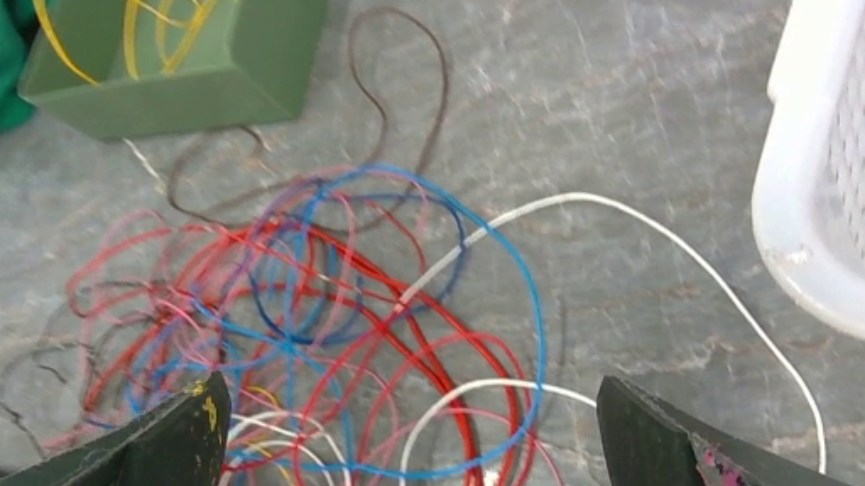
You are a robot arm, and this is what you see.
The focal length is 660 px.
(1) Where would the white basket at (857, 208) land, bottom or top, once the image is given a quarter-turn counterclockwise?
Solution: top
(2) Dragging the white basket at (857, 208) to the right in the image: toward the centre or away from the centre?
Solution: away from the centre
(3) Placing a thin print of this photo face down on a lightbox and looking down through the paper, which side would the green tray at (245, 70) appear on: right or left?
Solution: right
